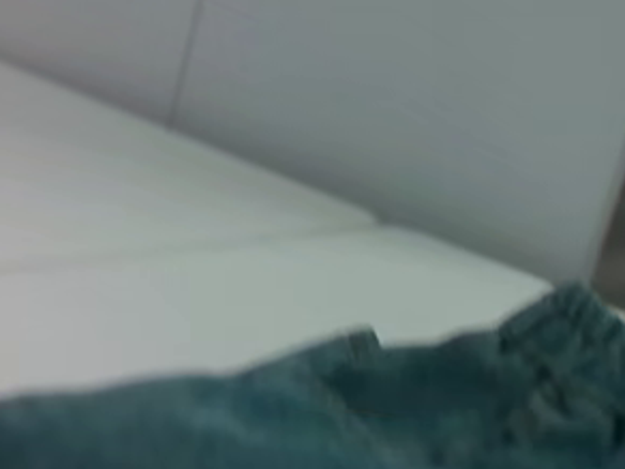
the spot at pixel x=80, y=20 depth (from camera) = 1134 mm
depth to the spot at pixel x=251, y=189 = 924 mm
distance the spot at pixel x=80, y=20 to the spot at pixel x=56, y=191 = 393 mm
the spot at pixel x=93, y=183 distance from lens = 824 mm
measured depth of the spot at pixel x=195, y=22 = 1081 mm
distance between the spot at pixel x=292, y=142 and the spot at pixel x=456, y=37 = 163 mm
